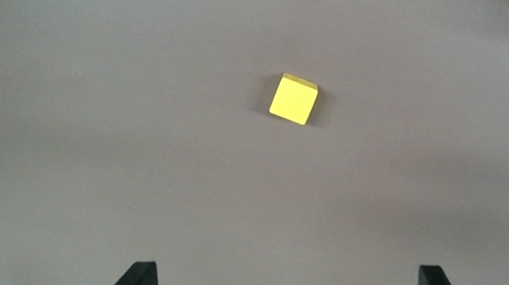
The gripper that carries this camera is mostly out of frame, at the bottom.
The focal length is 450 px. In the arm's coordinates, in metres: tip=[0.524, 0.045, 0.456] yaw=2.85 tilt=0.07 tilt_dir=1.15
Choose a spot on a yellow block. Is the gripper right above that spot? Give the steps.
Yellow block: pixel (294, 99)
Spot straight below the gripper: (312, 102)
Gap right in the picture ≈ -0.024 m
Gap up in the picture ≈ 0.005 m
Picture right, in the arm's axes = (cos(yaw), sin(yaw)) = (cos(2.85), sin(2.85)) = (-0.958, 0.287)
Picture up, in the arm's axes = (-sin(yaw), cos(yaw)) = (-0.287, -0.958)
Move = gap right × picture right + gap up × picture up = -0.024 × (-0.958, 0.287) + 0.005 × (-0.287, -0.958) = (0.022, -0.012) m
New position = tip + move = (0.524, 0.045) + (0.022, -0.012) = (0.546, 0.033) m
Distance to move = √(0.022² + (-0.012)²) = 0.025 m
Lined up (within 0.02 m)? 0.025 ≥ 0.02, so no
